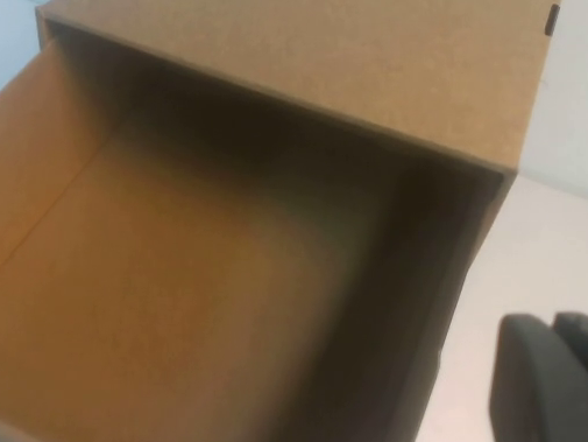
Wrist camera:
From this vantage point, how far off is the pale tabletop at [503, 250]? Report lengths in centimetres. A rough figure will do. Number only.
74

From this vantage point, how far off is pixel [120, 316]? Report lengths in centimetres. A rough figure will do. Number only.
45

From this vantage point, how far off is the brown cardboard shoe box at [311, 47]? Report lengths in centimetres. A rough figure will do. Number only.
41

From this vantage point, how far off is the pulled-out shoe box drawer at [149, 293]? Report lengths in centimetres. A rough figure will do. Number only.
46

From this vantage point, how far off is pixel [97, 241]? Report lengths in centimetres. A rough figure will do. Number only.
47

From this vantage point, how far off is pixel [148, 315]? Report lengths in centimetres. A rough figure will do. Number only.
45

